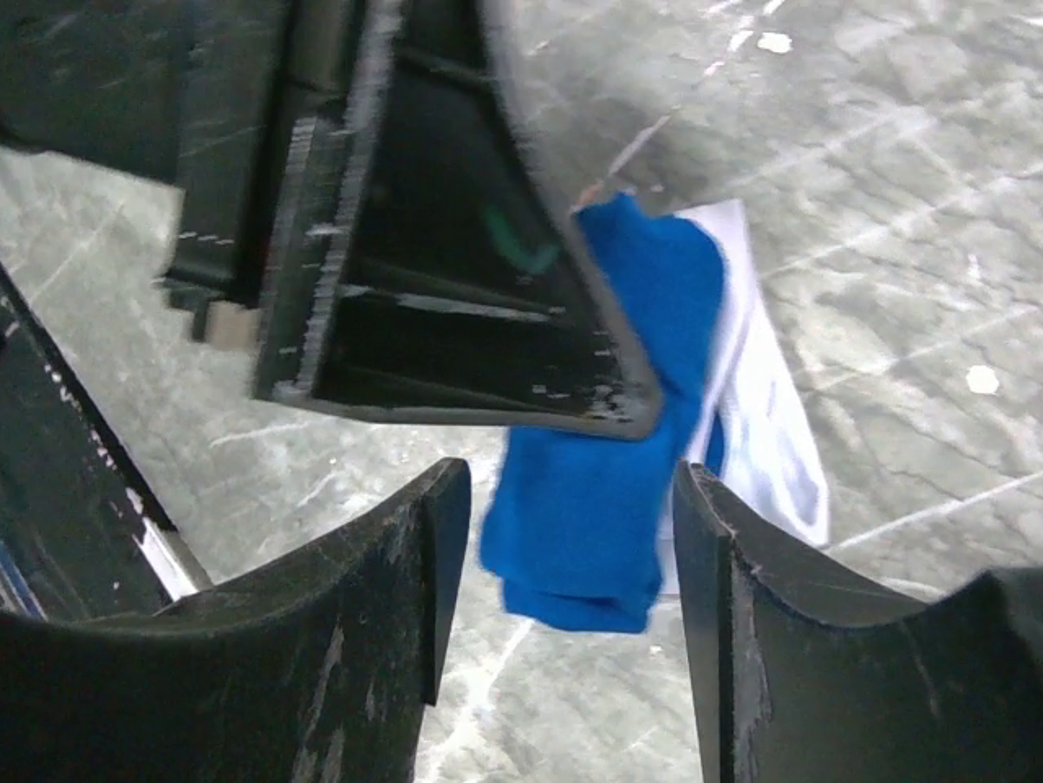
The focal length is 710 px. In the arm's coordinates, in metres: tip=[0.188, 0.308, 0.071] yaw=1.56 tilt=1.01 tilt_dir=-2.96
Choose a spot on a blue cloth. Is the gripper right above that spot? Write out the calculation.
Blue cloth: at (569, 534)
Where the gripper would land: (612, 476)
Offset right in the picture ≈ -0.011 m
Offset up in the picture ≈ -0.015 m
Picture right, in the arm's axes = (cos(yaw), sin(yaw)) = (cos(1.56), sin(1.56)) = (0.011, 1.000)
Picture up, in the arm's axes = (-sin(yaw), cos(yaw)) = (-1.000, 0.011)
Move = offset right · picture right + offset up · picture up = -0.011 · (0.011, 1.000) + (-0.015) · (-1.000, 0.011) = (0.015, -0.011) m
Target = tip + move = (0.188, 0.308) + (0.015, -0.011) = (0.203, 0.297) m
Length of the move = √(0.015² + (-0.011)²) = 0.019 m
Lined up (within 0.02 m)? 0.019 < 0.02, so yes
